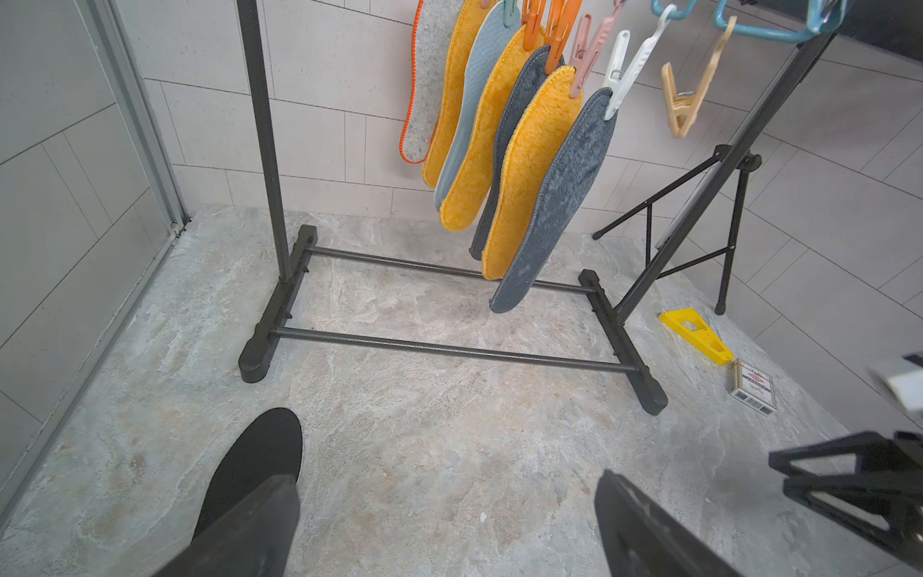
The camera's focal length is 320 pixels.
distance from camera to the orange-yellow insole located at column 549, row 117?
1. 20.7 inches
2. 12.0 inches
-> 2. 12.0 inches
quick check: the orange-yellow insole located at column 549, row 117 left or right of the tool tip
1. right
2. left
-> 1. right
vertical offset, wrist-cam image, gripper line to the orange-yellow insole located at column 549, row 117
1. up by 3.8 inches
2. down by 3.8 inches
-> 1. up by 3.8 inches
